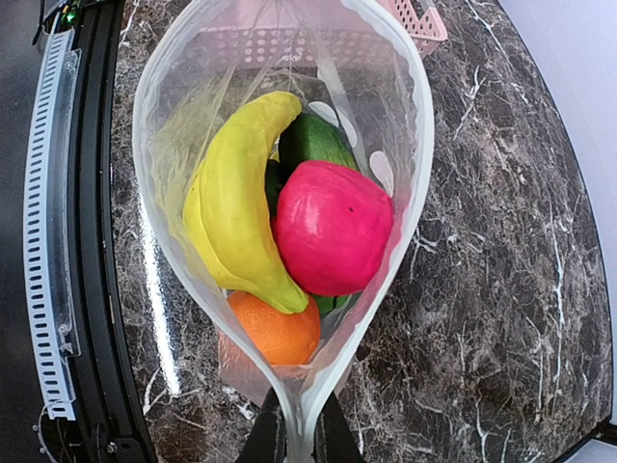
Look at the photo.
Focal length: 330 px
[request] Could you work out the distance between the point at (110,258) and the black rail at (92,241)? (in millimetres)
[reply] 30 millimeters
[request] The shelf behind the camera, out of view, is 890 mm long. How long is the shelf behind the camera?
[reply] The shelf behind the camera is 890 mm long.
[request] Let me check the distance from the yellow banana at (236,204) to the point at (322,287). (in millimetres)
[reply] 60 millimeters
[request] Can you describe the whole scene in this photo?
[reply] An open, translucent bag with a pale rim holds a yellow banana, a bright pink round item, an orange and some green produce. It rests on a dark marbled surface with light veins, and dark gripper fingers are at the bottom edge near the rim. A pink perforated basket is partly visible at the top, and a black rail with a pale slotted strip runs along the left.
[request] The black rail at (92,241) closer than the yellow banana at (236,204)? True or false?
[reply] false
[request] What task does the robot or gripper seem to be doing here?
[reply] It seems to be handling the rim of an open bag of fruit and vegetables, perhaps to open or close it.
